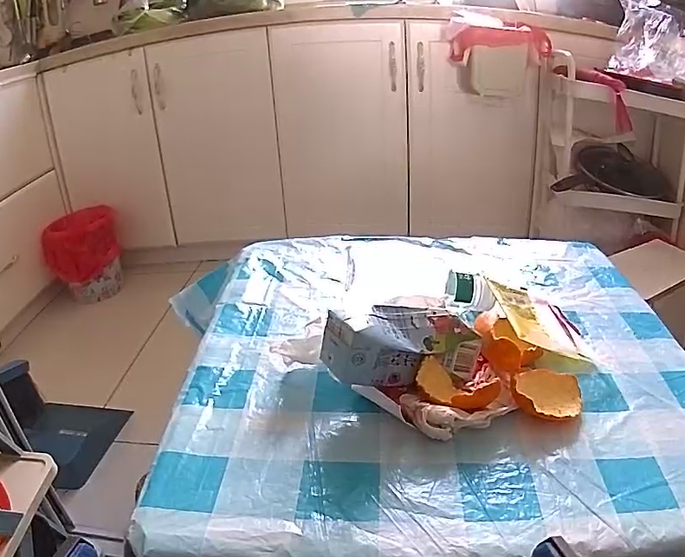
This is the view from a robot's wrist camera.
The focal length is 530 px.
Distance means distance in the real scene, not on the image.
Please determine how far apart pixel (614, 346) and pixel (674, 181) are. A rough figure will do.
=> roughly 1.0 meters
Please determine how far apart pixel (69, 15) and pixel (323, 372) are. A rough figure will do.
=> roughly 1.9 meters
Please determine how far apart pixel (131, 197) and pixel (419, 32) are. A rough figure will do.
=> roughly 1.0 meters
How much farther off is pixel (419, 32) than pixel (323, 372)? A rough figure will do.
=> roughly 0.9 meters
Find the depth of pixel (69, 15). A rough figure will do.
=> roughly 1.7 meters
What's the distance from my viewpoint to pixel (674, 181)? A rough figure will do.
=> roughly 1.2 meters
Which of pixel (614, 346) and pixel (301, 203) is the camera farther from?
=> pixel (301, 203)
I want to know how far pixel (131, 197) is from the camera. A rough figure will do.
=> roughly 1.6 meters
